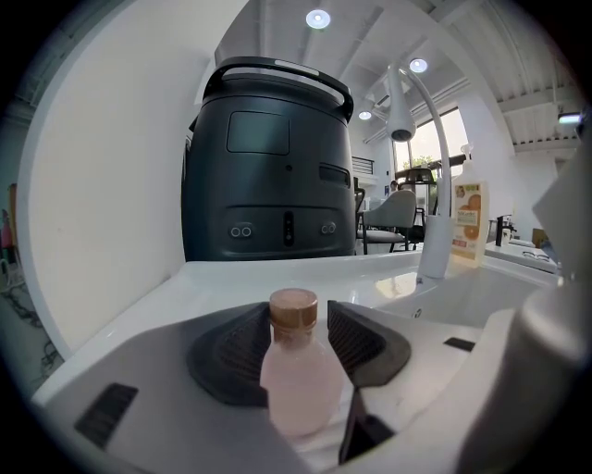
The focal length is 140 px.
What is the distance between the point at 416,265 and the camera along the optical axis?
0.788ft

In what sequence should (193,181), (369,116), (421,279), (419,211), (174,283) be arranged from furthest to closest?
(369,116) → (419,211) → (193,181) → (421,279) → (174,283)

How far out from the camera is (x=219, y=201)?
29.3 cm

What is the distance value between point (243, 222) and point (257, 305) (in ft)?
0.86

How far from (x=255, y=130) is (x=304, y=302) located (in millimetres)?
386

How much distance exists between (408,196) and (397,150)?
19.849 ft

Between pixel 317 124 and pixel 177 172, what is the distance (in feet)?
1.25

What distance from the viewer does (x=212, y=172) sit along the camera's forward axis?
0.927 ft

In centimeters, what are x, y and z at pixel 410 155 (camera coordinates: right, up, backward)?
(434.0, 314.9, -416.3)

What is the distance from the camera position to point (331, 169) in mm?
381

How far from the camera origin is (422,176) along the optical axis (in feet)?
4.00

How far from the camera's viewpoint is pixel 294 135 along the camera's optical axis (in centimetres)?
32.5

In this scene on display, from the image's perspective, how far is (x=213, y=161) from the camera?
279 millimetres

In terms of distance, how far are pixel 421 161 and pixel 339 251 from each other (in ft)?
20.12

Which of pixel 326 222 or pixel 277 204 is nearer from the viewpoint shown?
pixel 277 204

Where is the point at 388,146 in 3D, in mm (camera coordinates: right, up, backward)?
(3816, 3819, -4819)

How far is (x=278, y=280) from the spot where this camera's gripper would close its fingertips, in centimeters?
8.5

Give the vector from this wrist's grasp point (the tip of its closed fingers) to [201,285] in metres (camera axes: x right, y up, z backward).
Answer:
(-0.139, -0.014, -0.049)

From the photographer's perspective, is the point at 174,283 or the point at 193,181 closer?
the point at 174,283

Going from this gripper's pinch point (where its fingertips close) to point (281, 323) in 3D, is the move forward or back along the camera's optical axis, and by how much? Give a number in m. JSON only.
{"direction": "back", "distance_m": 0.031}

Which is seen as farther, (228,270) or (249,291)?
(228,270)

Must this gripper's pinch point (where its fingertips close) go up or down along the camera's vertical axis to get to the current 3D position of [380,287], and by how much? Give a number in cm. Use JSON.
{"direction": "down", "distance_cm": 2.4}

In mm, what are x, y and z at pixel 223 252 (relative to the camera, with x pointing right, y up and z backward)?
(-179, -40, -306)

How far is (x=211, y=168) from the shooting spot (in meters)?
0.28

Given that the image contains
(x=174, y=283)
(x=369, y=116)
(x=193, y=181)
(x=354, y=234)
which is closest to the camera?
(x=174, y=283)

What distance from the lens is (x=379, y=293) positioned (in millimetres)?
170

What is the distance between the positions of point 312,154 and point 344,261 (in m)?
0.29
